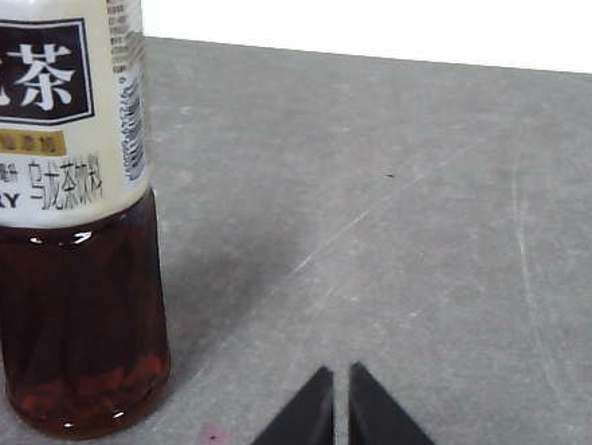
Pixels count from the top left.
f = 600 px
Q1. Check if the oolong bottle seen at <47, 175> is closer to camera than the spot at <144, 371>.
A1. yes

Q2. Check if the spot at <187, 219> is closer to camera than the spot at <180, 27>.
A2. yes

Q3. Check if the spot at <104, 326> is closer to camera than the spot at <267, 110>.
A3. yes

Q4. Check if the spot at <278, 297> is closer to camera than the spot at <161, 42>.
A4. yes

